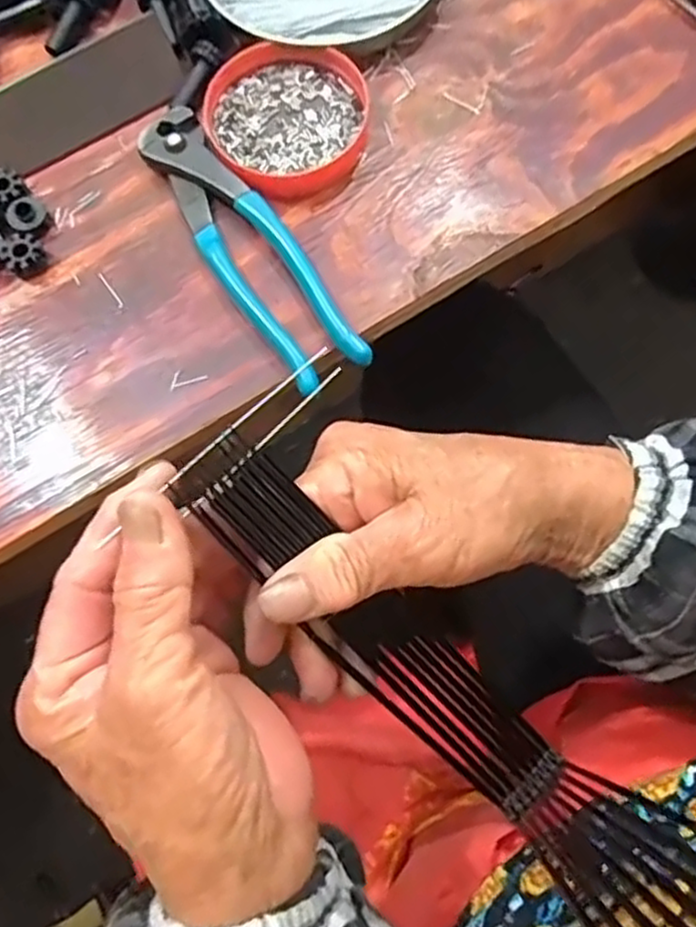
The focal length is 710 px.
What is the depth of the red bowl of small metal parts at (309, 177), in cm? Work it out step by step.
Edges: (200, 120), (368, 120)
True span parallel to the image plane ≈ 8.4 cm
Span in the image = 368 - 200 = 168 px
Distance = focal length · true span / span in the image = 710 · 8.4 / 168 = 35.5 cm
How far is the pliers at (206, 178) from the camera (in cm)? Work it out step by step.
Edges: (172, 106), (357, 365)
True span parallel to the image plane ≈ 15.1 cm
Span in the image = √((357 - 172)² + (365 - 106)²) = 318 px
Distance = focal length · true span / span in the image = 710 · 15.1 / 318 = 33.7 cm
